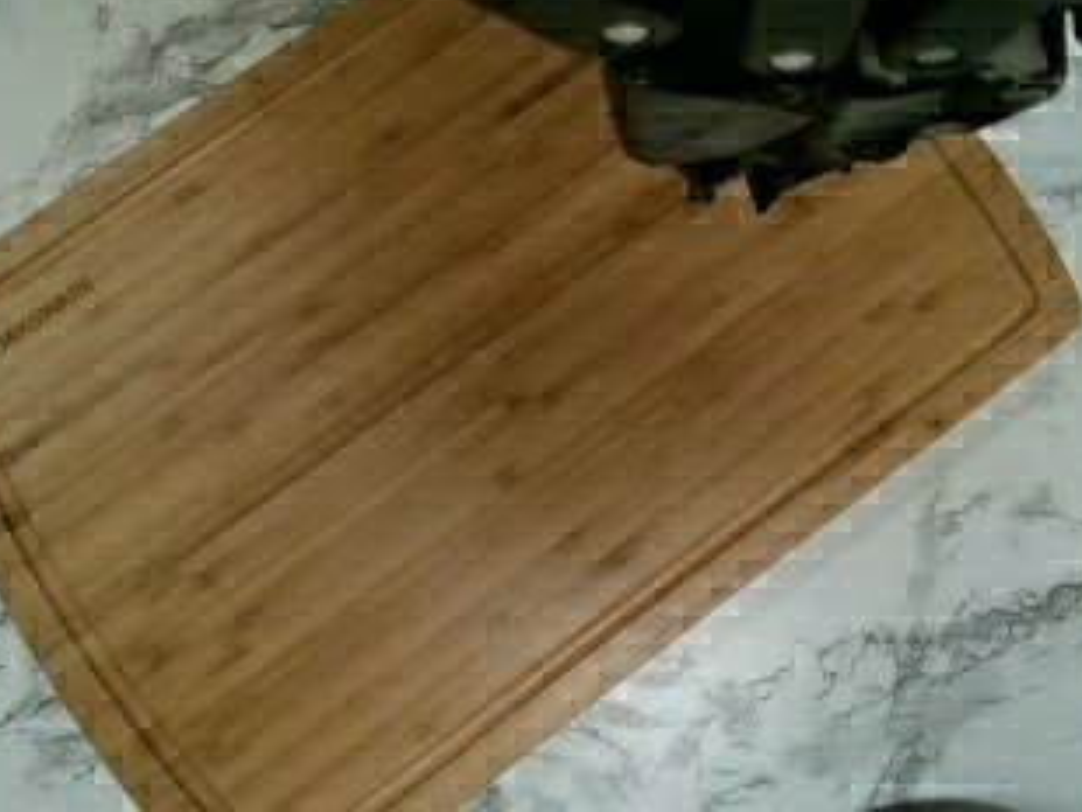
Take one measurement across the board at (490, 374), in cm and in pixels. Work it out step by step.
Physical size ≈ 29.4 cm
Opposite edges: (270, 57), (671, 635)
Apparent size = √((671 - 270)² + (635 - 57)²) = 703 px
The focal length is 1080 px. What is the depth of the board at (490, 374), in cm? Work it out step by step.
Distance from the camera = focal length × physical size / apparent size = 1080 × 29.4 / 703 = 45.2 cm
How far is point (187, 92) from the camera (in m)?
0.483
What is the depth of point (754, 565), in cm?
41.7
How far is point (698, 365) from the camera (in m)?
0.428
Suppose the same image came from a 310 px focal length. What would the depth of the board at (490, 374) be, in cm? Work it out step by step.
Distance from the camera = focal length × physical size / apparent size = 310 × 29.4 / 703 = 13.0 cm
